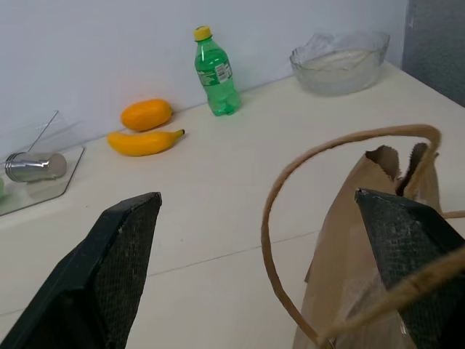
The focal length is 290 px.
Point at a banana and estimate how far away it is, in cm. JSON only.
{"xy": [149, 143], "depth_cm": 52.3}
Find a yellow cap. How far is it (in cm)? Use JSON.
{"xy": [202, 33], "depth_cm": 48.8}
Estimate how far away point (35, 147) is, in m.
0.64
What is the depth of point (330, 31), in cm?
57.0
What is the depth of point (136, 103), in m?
0.60
